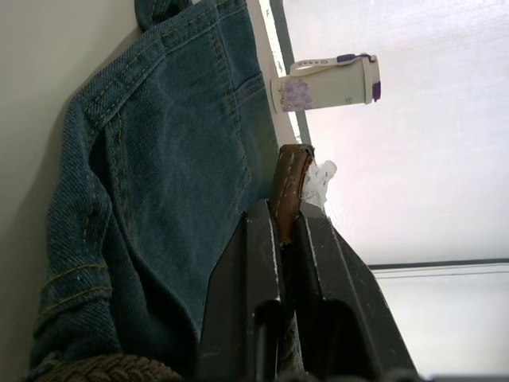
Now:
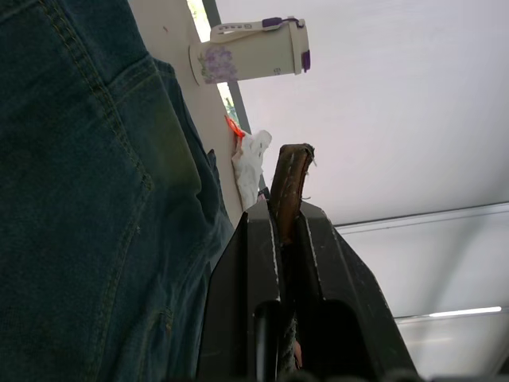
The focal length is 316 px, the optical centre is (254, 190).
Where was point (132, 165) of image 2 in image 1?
[239, 156]
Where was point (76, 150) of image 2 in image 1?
[210, 135]
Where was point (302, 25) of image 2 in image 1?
[374, 60]
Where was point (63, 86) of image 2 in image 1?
[209, 87]
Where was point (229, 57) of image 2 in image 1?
[306, 88]
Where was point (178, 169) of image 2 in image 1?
[268, 169]
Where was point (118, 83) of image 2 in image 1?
[240, 90]
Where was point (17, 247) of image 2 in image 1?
[175, 191]
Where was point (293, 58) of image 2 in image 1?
[364, 89]
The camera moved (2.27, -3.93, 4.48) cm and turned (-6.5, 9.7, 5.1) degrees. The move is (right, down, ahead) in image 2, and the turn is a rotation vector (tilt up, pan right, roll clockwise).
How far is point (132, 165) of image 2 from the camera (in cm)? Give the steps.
Same point in image 1: (239, 156)
Lens distortion: small
Without the rotation = (239, 156) rotated by (6.5, -9.7, -5.1) degrees = (179, 122)
Shift in x = 179 - 132 = 47 px
Pixels from centre = 179 - 254 = -75 px
Depth = (focal length * move right - pixels from centre * move ahead) / shift = (316 * 2.27 - (-75) * 4.48) / 47 = (717.32 - (-336)) / 47 = 1053.32 / 47 = 22.4 cm
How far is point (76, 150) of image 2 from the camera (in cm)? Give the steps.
Same point in image 1: (210, 135)
Lens distortion: small
Without the rotation = (210, 135) rotated by (6.5, -9.7, -5.1) degrees = (145, 101)
Shift in x = 145 - 76 = 69 px
Pixels from centre = 145 - 254 = -109 px
Depth = (focal length * move right - pixels from centre * move ahead) / shift = (316 * 2.27 - (-109) * 4.48) / 69 = (717.32 - (-488.32)) / 69 = 1205.64 / 69 = 17.5 cm
